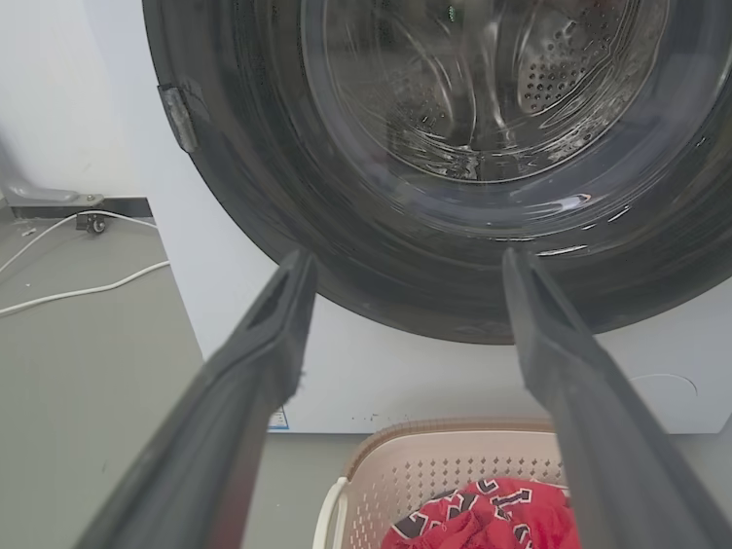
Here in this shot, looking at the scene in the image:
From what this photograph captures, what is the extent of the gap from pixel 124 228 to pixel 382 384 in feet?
2.81

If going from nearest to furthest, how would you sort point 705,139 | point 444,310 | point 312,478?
point 705,139
point 444,310
point 312,478

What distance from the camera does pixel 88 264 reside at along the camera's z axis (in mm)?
1040

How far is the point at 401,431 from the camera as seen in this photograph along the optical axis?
1.548 ft

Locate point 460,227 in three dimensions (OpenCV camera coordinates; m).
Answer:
(0.084, -0.042, 0.418)

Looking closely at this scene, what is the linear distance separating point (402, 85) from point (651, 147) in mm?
212

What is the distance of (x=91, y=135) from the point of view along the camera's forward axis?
3.458ft

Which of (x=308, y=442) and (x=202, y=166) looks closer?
(x=202, y=166)

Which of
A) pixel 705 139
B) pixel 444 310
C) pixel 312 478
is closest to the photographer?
pixel 705 139

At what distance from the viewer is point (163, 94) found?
33.6 cm

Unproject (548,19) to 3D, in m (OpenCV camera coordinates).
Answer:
(0.138, -0.193, 0.334)

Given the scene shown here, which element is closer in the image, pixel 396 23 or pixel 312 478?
pixel 396 23

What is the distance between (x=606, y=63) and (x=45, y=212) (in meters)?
1.25

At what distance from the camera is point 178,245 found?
457 millimetres

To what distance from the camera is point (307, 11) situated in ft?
1.08

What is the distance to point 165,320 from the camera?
34.52 inches

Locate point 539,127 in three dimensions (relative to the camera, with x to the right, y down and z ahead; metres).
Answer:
(0.150, -0.128, 0.392)

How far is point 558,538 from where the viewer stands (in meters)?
0.41

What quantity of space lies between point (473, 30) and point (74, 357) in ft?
2.62

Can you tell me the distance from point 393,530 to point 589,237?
0.37m

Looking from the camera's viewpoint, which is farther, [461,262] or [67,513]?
[67,513]

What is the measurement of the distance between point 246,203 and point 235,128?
0.198ft

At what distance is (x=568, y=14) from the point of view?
0.33 meters
